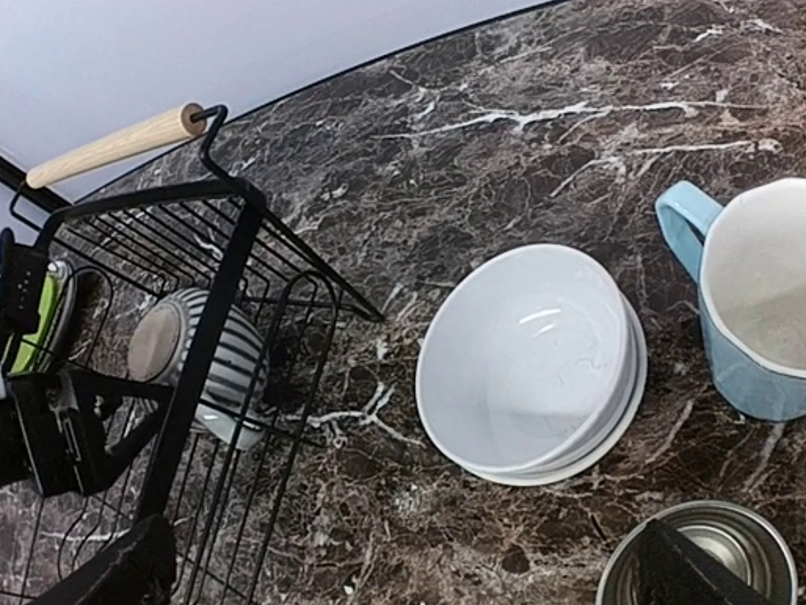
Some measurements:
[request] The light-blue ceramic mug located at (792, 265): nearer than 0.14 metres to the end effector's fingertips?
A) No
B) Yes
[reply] A
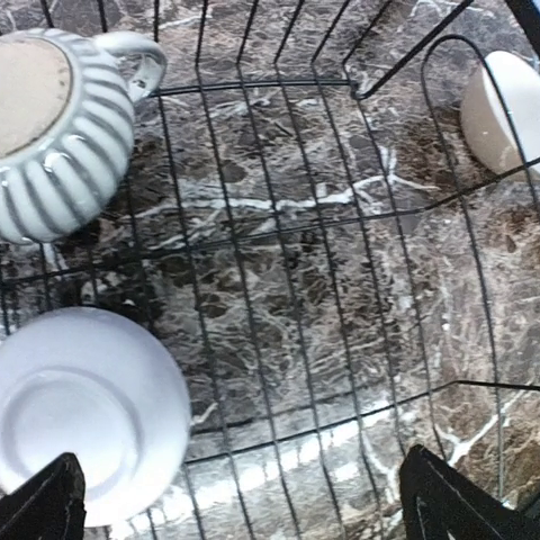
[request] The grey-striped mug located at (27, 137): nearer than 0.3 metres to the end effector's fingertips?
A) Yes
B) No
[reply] A
